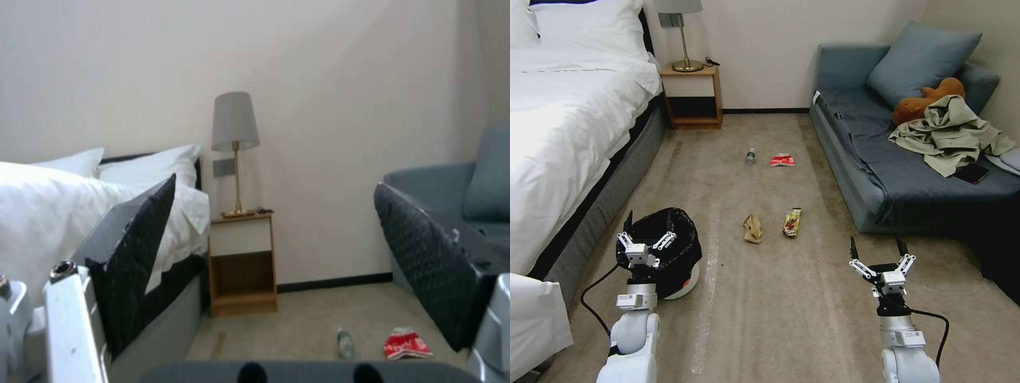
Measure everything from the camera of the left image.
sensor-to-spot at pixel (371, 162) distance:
1.88 m.
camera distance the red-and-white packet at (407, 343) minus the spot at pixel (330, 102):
-0.93 m.
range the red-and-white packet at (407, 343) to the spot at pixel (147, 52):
2.13 m.
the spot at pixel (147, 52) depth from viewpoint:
1.99 m.
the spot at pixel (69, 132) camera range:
2.01 m.
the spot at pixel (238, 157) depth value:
1.95 m.
